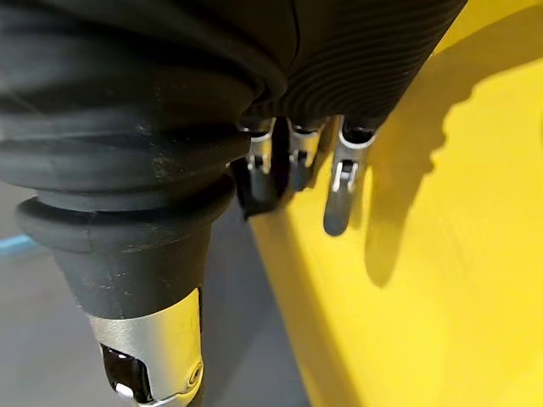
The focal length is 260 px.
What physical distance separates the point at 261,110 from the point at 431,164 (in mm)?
123

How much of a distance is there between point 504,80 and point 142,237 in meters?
0.176

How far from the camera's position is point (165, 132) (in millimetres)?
52

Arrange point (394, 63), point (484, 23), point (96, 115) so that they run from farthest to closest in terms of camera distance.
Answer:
point (484, 23)
point (394, 63)
point (96, 115)

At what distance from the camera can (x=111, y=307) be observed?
3.00 inches

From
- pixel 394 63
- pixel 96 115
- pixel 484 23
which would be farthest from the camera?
pixel 484 23

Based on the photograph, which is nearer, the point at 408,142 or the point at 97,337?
the point at 97,337

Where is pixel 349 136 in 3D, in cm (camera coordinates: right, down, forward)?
(3.8, -3.5, 11.6)

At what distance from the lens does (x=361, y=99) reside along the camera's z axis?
87 millimetres

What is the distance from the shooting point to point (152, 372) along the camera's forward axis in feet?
0.291

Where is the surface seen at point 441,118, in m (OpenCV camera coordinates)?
(0.103, -0.056, 0.150)

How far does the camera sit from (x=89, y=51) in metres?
0.040

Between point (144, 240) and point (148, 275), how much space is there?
0.017m

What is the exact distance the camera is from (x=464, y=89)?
0.139 meters

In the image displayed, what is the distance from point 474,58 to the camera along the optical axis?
13.2 cm

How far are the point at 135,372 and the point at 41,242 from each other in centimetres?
5.6

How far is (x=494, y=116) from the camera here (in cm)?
13.1

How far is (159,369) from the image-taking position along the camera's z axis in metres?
0.090

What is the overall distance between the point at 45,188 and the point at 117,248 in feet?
0.062

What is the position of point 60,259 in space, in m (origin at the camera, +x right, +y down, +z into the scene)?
(-0.053, 0.012, 0.067)

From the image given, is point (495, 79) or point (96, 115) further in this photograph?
point (495, 79)

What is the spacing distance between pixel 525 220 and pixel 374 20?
0.447 feet

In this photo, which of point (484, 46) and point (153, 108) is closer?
point (153, 108)
